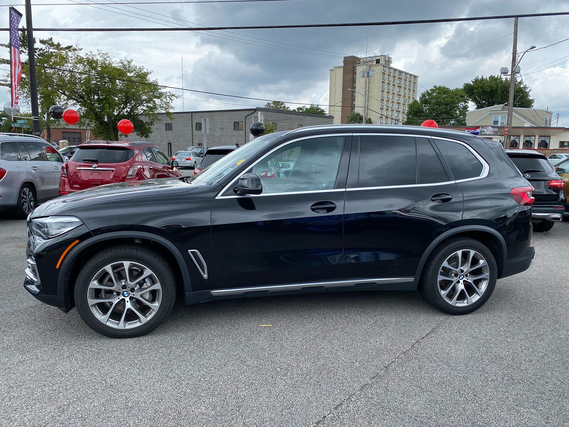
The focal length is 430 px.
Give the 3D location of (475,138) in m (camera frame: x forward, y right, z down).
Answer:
(4.34, 1.95, -0.76)

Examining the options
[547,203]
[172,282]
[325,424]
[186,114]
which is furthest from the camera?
[186,114]

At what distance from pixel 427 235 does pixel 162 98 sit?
34.6 metres

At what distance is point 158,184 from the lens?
4078mm

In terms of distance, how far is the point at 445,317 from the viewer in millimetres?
4121

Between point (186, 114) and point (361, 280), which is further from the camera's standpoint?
point (186, 114)

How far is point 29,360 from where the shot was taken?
10.3ft

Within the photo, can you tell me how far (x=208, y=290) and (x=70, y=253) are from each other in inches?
44.3

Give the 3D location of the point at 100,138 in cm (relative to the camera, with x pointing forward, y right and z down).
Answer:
(3831, -1654, -677)

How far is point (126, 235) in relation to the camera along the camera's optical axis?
3383mm

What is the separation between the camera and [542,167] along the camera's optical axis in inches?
328

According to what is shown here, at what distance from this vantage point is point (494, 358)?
10.8 ft

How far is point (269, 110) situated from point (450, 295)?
46082 millimetres

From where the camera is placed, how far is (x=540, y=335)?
374cm

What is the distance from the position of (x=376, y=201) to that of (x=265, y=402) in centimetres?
198

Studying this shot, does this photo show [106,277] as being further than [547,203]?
No

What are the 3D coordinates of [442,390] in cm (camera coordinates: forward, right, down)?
(283, 105, 118)

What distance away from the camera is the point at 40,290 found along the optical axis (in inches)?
135

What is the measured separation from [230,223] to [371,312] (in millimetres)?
1704

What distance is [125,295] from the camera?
347cm

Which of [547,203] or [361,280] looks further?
[547,203]

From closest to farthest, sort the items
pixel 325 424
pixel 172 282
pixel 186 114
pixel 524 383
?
pixel 325 424, pixel 524 383, pixel 172 282, pixel 186 114

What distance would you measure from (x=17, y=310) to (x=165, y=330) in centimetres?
158
